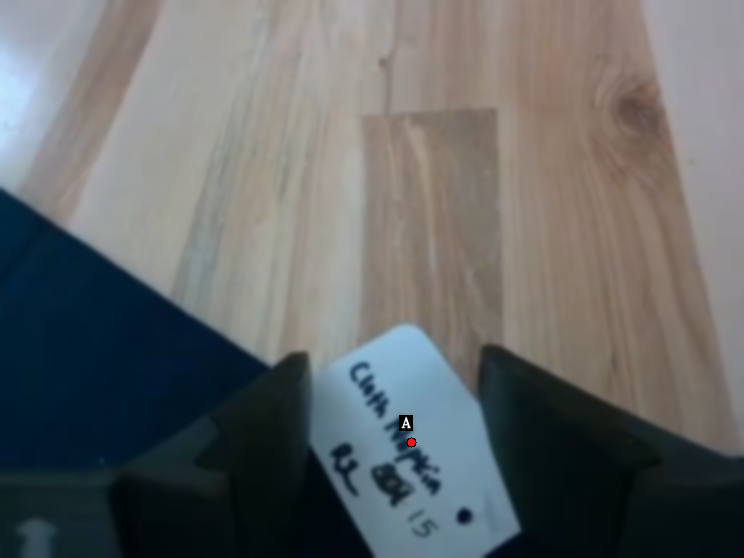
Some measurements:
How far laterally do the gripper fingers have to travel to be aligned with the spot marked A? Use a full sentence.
Compared with the fingertips, the spot marked A sits off to the side by 0.003 meters to the right.

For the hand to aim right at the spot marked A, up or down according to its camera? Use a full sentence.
Judging by the wrist camera, the tool tip reaches alignment with the spot marked A by moving down.

